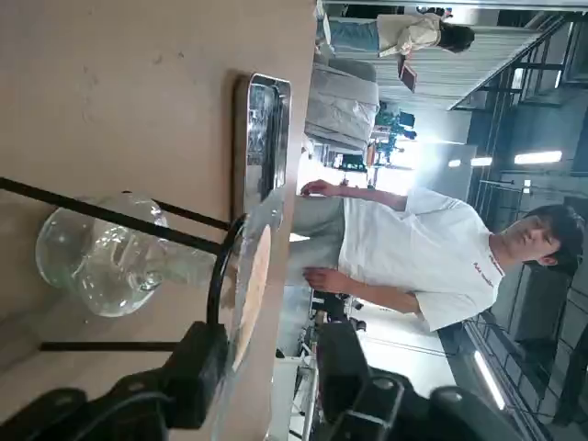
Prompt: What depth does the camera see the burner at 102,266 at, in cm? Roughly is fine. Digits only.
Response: 20

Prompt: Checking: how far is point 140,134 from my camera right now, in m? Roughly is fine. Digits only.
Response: 0.28

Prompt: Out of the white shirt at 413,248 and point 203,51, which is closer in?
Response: point 203,51

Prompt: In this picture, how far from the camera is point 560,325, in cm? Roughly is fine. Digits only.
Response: 366

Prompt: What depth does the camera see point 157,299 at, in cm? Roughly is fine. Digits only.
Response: 34

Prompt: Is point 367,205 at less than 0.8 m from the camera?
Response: nope

